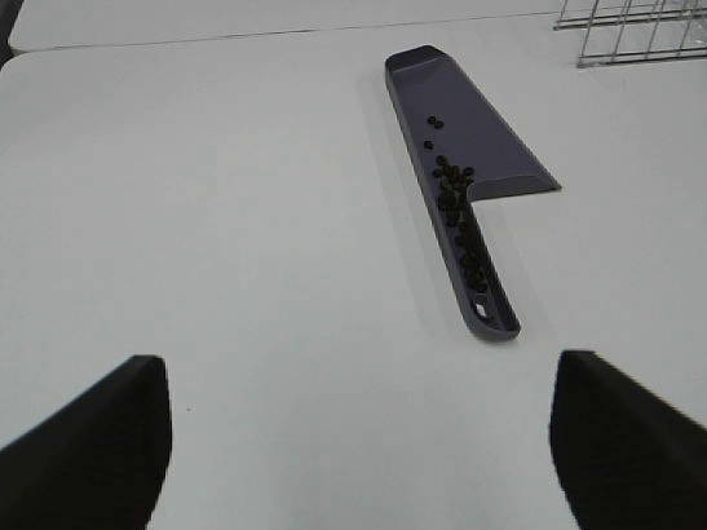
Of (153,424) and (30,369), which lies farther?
(30,369)

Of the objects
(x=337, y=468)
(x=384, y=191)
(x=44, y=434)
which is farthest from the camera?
(x=384, y=191)

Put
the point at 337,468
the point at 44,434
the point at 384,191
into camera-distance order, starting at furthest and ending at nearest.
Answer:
the point at 384,191, the point at 337,468, the point at 44,434

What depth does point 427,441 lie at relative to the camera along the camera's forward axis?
276 millimetres

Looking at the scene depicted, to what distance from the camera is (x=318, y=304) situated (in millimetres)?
320

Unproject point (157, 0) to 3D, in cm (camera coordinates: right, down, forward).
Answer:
(-15.4, -20.8, 49.6)

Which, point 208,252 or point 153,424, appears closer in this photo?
point 153,424

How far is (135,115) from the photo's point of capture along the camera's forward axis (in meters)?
0.410

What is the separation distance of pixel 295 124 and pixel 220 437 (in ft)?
0.687

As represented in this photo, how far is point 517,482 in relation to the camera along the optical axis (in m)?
0.266

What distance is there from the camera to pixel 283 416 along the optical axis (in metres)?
0.283

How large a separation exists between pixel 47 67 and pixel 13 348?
22.7 cm

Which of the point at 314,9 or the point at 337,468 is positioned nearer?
the point at 337,468

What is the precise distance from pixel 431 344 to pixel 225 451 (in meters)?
0.104

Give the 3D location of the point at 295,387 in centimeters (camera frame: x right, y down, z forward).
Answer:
(-2.6, 5.5, 29.2)

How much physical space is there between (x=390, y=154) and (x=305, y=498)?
0.692 ft

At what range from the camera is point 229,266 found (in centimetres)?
33.5

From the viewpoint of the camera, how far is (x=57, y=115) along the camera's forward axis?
0.408 meters

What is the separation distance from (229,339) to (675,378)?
8.11 inches

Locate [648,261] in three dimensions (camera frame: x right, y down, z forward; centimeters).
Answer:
(15.4, -0.2, 33.6)

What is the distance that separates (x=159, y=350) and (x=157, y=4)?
31.4 cm

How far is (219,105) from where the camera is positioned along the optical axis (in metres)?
0.418

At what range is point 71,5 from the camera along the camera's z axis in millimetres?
488
